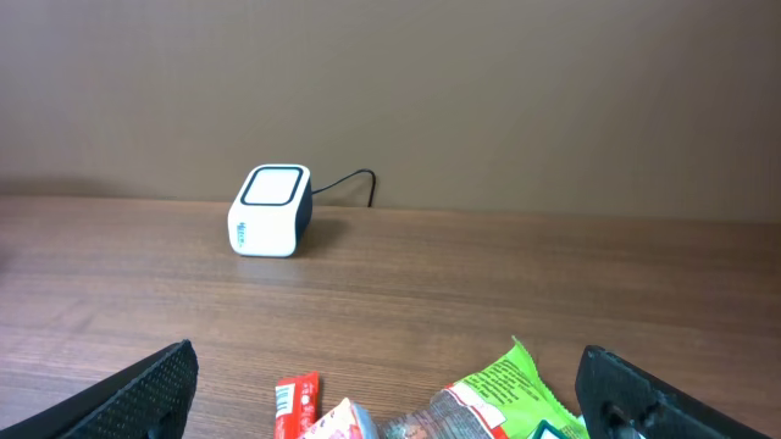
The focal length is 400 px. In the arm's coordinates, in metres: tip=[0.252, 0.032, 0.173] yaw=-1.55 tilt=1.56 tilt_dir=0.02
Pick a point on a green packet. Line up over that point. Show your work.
Green packet: pixel (494, 406)
Spot straight below the gripper: below the image
Error right in the image ≈ 0.069 m
Error up in the image ≈ 0.116 m
Image right, in the arm's axes = (cos(yaw), sin(yaw)) = (cos(-1.55), sin(-1.55)) = (0.021, -1.000)
Image up, in the arm's axes = (-sin(yaw), cos(yaw)) = (1.000, 0.021)
Move = error right × image right + error up × image up = 0.069 × (0.021, -1.000) + 0.116 × (1.000, 0.021) = (0.117, -0.067) m
Goal = tip + move = (0.252, 0.032) + (0.117, -0.067) = (0.369, -0.035) m
Distance to move = √(0.117² + (-0.067)²) = 0.135 m
Lined up already (within 0.02 m)? 0.135 ≥ 0.02, so no
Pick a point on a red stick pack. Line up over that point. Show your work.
Red stick pack: pixel (297, 389)
Spot straight below the gripper: below the image
Error right in the image ≈ -0.074 m
Error up in the image ≈ 0.149 m
Image right, in the arm's axes = (cos(yaw), sin(yaw)) = (cos(-1.55), sin(-1.55)) = (0.021, -1.000)
Image up, in the arm's axes = (-sin(yaw), cos(yaw)) = (1.000, 0.021)
Move = error right × image right + error up × image up = -0.074 × (0.021, -1.000) + 0.149 × (1.000, 0.021) = (0.147, 0.077) m
Goal = tip + move = (0.252, 0.032) + (0.147, 0.077) = (0.399, 0.109) m
Distance to move = √(0.147² + 0.077²) = 0.166 m
Lined up already (within 0.02 m)? 0.166 ≥ 0.02, so no
